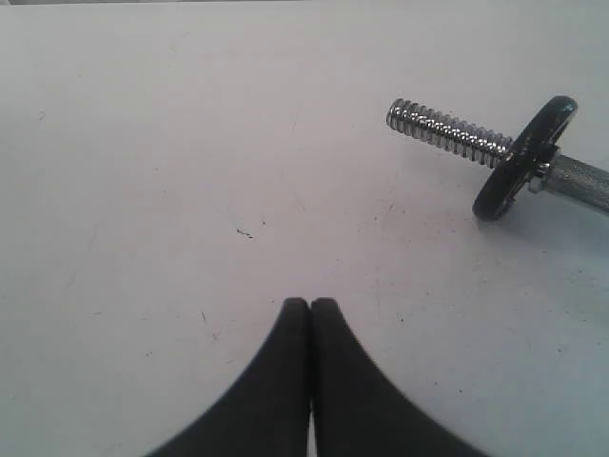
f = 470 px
Prompt: Tell me the distance from the viewpoint to the point at x=393, y=207. Answer in metres. A rough figure will do.
Response: 0.34 metres

Prompt: Report the depth value at the point at x=562, y=143. Answer in metres. A rough figure will do.
Response: 0.41 metres

Prompt: The point at x=406, y=199 and the point at x=556, y=391: which one is nearer to the camera?
Response: the point at x=556, y=391

Prompt: If you stretched a string from the point at x=333, y=168 straight to the point at x=393, y=207, how long would it be? Answer in metres. A rough figure will do.
Response: 0.06 metres

Prompt: Please determine how far apart the point at x=556, y=391 and the point at x=562, y=143 are. Answer in metres. A rough figure will do.
Response: 0.24 metres

Prompt: dist the point at x=406, y=199 to the point at x=181, y=246? Answer in metres. A rough figure will do.
Response: 0.17 metres

